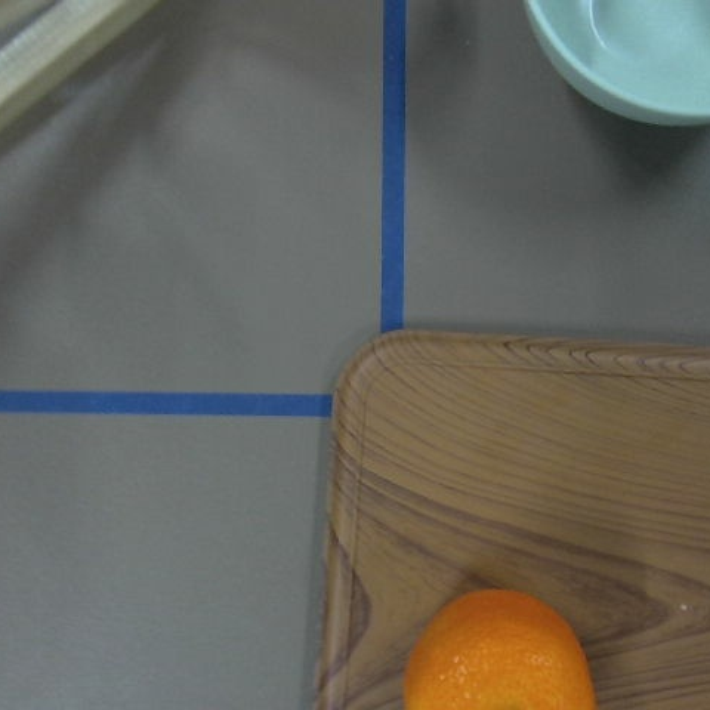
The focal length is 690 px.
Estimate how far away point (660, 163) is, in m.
0.304
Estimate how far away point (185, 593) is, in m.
0.304
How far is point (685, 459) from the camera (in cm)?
28.8
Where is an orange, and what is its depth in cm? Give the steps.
Pixel: (496, 651)
Edge pixels: (413, 650), (582, 650)
Span in the image = 582 - 413 = 169 px
Actual span ≈ 6.2 cm
Depth = focal length · actual span / span in the image = 690 · 6.2 / 169 = 25.3 cm
